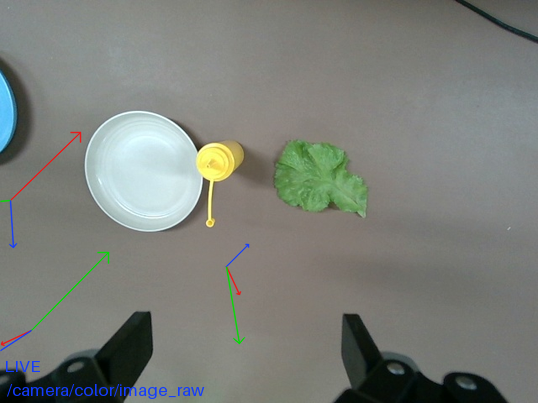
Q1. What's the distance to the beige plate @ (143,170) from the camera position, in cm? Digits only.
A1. 54.8

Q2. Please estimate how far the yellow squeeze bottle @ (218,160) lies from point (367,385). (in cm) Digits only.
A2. 32.3

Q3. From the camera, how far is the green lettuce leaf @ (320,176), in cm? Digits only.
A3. 52.5

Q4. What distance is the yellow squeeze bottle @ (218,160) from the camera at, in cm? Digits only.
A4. 38.8

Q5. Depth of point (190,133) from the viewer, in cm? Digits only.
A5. 53.5

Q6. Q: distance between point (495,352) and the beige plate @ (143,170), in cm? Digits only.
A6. 70.2

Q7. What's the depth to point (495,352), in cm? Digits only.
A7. 58.2

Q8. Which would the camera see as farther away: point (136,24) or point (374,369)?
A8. point (136,24)

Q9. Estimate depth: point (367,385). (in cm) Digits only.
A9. 9.7

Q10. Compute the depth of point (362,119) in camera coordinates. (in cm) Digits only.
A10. 51.1

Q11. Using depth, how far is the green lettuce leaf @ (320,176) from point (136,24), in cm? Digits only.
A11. 37.5

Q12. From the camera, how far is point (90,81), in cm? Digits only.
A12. 52.7

